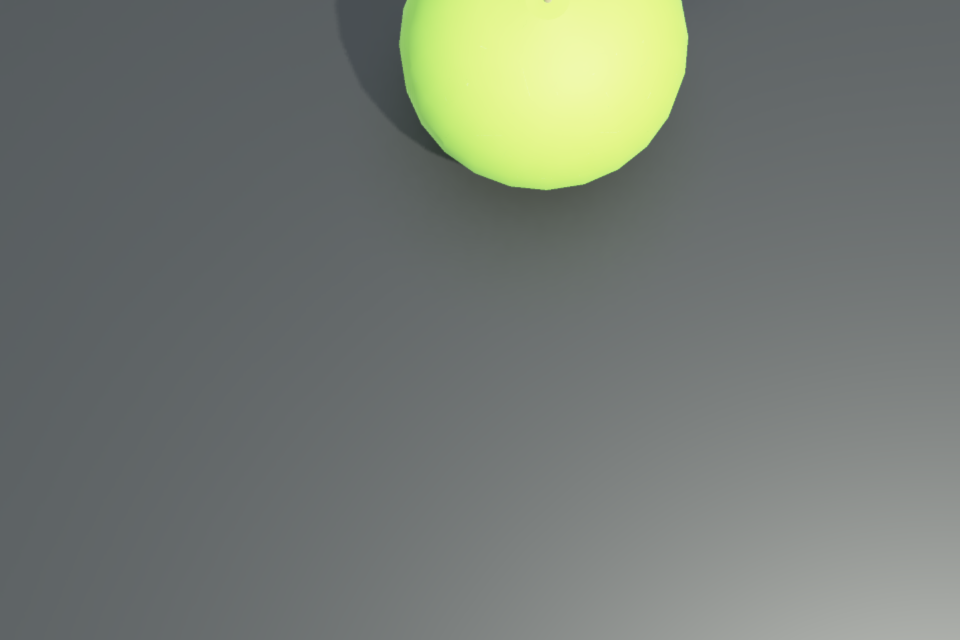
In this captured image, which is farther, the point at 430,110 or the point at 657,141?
the point at 657,141

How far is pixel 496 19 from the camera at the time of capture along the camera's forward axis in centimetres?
42.7

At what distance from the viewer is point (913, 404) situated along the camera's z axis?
1.585 ft

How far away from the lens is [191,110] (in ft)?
1.641

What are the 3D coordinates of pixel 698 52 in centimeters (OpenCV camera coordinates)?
(6.8, -8.3, 50.2)

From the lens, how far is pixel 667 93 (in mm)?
446

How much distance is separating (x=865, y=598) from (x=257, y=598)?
179 mm

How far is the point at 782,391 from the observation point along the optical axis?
1.588ft

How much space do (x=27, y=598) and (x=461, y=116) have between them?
0.191 metres

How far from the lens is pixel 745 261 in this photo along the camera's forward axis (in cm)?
49.1

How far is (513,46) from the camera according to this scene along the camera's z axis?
426mm

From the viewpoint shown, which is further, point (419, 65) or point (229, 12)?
point (229, 12)

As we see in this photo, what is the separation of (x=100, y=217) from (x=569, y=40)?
16.2cm

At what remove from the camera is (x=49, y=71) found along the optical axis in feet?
1.649

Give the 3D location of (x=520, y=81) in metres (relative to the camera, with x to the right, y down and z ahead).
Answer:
(0.011, -0.063, 0.427)

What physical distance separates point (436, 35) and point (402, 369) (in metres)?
0.105

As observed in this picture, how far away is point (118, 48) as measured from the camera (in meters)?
0.504

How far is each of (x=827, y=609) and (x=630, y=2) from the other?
0.185 m

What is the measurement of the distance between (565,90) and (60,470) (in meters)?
0.190

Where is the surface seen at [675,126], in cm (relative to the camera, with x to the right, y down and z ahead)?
(6.0, -6.0, 49.8)

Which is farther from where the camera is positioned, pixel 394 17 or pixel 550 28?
pixel 394 17
